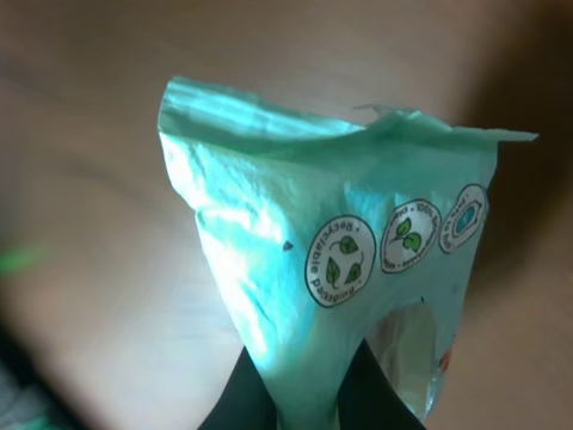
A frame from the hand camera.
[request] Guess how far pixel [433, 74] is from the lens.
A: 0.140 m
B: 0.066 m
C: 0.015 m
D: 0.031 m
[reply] A: 0.140 m
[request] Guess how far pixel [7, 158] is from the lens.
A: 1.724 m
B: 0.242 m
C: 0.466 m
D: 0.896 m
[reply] B: 0.242 m
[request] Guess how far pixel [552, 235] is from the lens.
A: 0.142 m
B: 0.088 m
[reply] A: 0.142 m
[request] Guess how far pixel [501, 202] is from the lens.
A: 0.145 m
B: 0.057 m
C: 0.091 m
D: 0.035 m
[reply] A: 0.145 m
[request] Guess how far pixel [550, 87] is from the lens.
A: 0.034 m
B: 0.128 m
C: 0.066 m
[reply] B: 0.128 m
